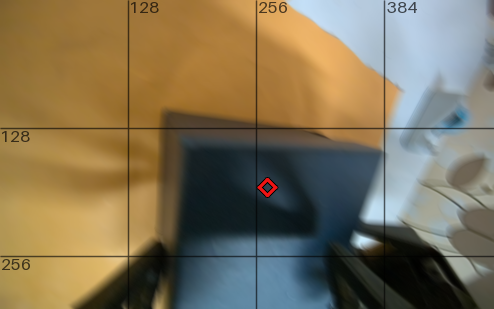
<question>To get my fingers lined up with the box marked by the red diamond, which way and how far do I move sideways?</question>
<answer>1.1 cm right</answer>
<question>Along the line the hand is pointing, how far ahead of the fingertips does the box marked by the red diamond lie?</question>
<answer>0.7 cm</answer>
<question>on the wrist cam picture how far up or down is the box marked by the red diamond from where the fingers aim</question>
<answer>3.6 cm up</answer>
